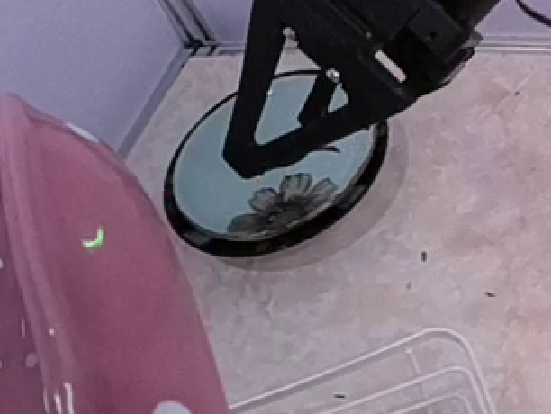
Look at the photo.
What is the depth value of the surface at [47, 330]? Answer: Estimated at 6 cm.
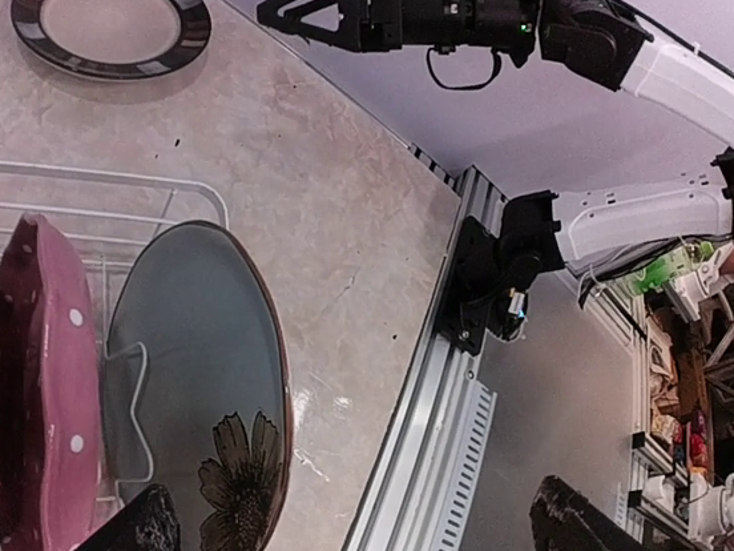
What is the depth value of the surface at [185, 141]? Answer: Estimated at 42 cm.
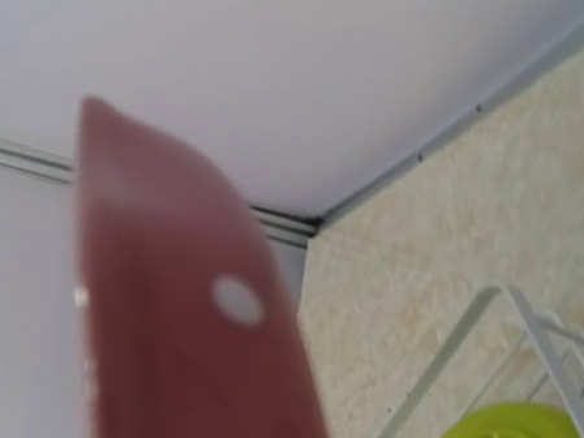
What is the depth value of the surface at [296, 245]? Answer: Estimated at 96 cm.
